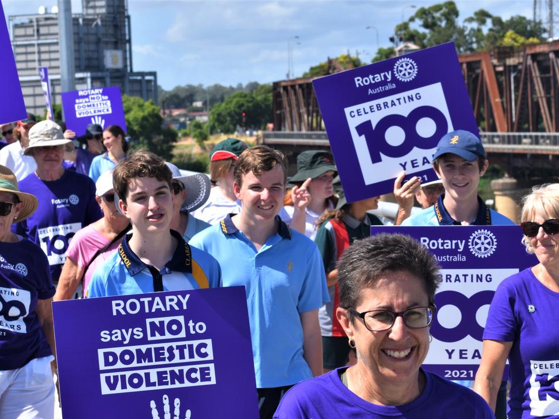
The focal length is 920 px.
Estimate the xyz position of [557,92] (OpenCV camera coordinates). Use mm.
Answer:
(20133, -8461, 67207)

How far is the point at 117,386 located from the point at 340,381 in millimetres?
1232

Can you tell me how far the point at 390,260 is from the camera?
254cm

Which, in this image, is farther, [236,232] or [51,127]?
[51,127]

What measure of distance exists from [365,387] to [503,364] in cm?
151

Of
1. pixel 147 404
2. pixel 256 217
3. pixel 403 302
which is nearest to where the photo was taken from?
pixel 403 302

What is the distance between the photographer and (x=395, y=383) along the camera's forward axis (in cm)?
252

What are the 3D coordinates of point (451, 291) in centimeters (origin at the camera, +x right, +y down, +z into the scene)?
(85, 41, 459)

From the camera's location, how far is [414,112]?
5.73 metres

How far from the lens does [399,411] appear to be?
2.53 meters

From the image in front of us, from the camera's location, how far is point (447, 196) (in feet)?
15.8

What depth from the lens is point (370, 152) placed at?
568 centimetres

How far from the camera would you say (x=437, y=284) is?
8.55 ft

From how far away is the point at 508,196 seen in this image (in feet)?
197

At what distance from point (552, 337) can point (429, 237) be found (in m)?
0.94

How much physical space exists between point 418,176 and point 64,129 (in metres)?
9.54

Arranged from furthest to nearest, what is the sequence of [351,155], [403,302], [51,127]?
[51,127] → [351,155] → [403,302]

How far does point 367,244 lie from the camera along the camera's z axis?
2.62m

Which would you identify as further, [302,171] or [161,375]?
[302,171]

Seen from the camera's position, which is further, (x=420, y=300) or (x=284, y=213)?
(x=284, y=213)

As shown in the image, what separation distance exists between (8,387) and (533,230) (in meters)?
2.61

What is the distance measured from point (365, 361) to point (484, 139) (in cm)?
7098

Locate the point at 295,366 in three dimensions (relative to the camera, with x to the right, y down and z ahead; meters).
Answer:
(0.07, 0.72, 4.20)
